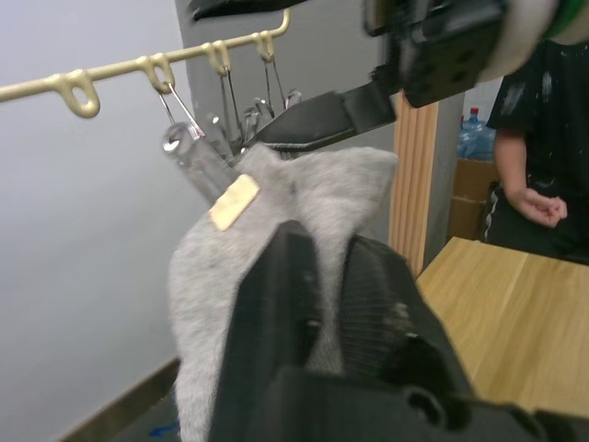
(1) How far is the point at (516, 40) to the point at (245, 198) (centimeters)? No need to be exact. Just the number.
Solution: 11
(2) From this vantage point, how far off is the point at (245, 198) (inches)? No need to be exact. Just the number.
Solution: 5
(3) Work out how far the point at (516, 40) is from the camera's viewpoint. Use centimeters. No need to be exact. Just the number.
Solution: 12
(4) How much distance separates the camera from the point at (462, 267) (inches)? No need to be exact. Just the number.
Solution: 17
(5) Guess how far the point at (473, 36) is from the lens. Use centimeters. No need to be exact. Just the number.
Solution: 12
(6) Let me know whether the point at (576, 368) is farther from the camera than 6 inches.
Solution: yes
